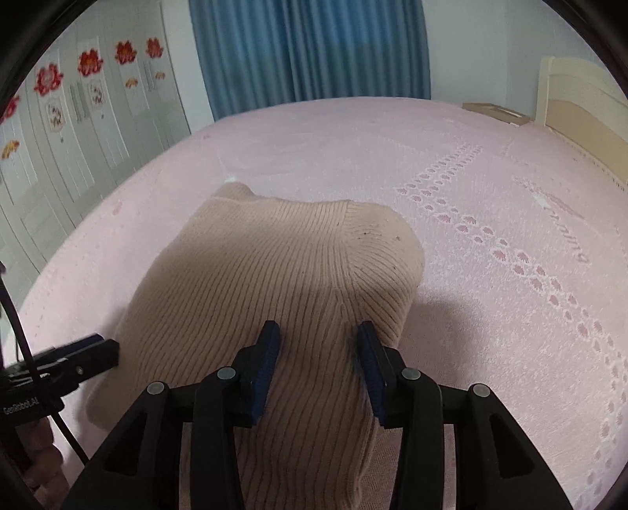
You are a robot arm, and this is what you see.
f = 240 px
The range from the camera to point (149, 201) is 0.426 metres.
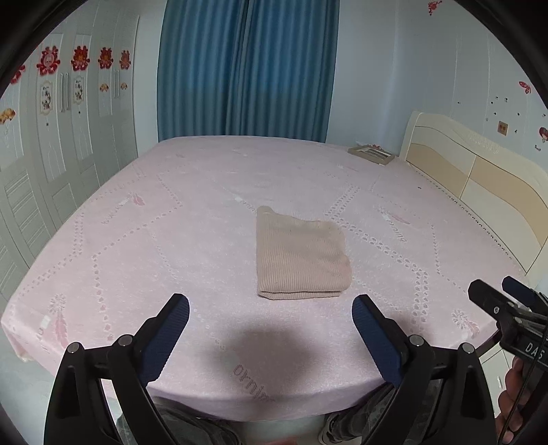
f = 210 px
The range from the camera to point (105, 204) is 0.631 metres.
